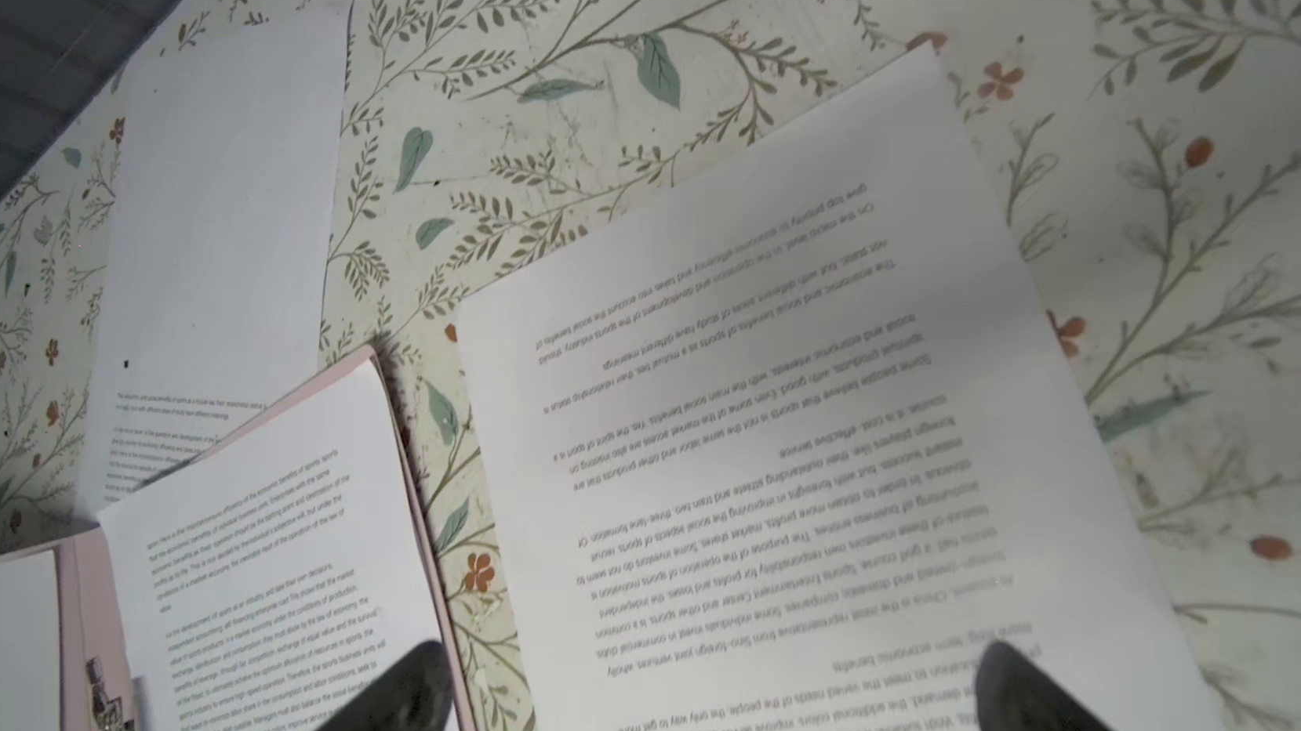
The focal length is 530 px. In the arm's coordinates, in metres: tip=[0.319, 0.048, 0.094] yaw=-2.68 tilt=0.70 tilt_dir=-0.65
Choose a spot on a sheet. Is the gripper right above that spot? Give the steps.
Sheet: pixel (802, 486)
Spot straight below the gripper: (801, 575)
Gap right in the picture ≈ 0.001 m
Gap up in the picture ≈ 0.027 m
Picture right, in the arm's axes = (cos(yaw), sin(yaw)) = (cos(-2.68), sin(-2.68)) = (-0.895, -0.445)
Picture up, in the arm's axes = (-sin(yaw), cos(yaw)) = (0.445, -0.895)
Move = gap right · picture right + gap up · picture up = 0.001 · (-0.895, -0.445) + 0.027 · (0.445, -0.895) = (0.011, -0.025) m
New position = tip + move = (0.319, 0.048) + (0.011, -0.025) = (0.330, 0.023) m
Length of the move = √(0.011² + (-0.025)²) = 0.027 m
Lined up (within 0.02 m)? 0.027 ≥ 0.02, so no
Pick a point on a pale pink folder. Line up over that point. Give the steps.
Pale pink folder: pixel (92, 635)
Spot straight below the gripper: (801, 575)
Gap right in the picture ≈ -0.397 m
Gap up in the picture ≈ -0.054 m
Picture right, in the arm's axes = (cos(yaw), sin(yaw)) = (cos(-2.68), sin(-2.68)) = (-0.895, -0.445)
Picture up, in the arm's axes = (-sin(yaw), cos(yaw)) = (0.445, -0.895)
Move = gap right · picture right + gap up · picture up = -0.397 · (-0.895, -0.445) + (-0.054) · (0.445, -0.895) = (0.331, 0.225) m
New position = tip + move = (0.319, 0.048) + (0.331, 0.225) = (0.650, 0.273) m
Length of the move = √(0.331² + 0.225²) = 0.400 m
Lined up already (within 0.02 m)? 0.400 ≥ 0.02, so no
